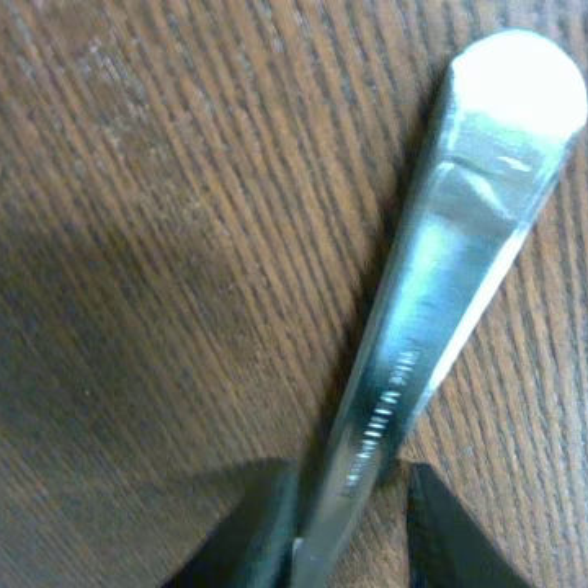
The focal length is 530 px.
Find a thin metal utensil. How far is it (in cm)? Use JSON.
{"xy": [510, 113], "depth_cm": 6.9}
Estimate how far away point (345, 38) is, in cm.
6.9
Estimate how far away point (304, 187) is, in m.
0.076
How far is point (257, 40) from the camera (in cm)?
6.8
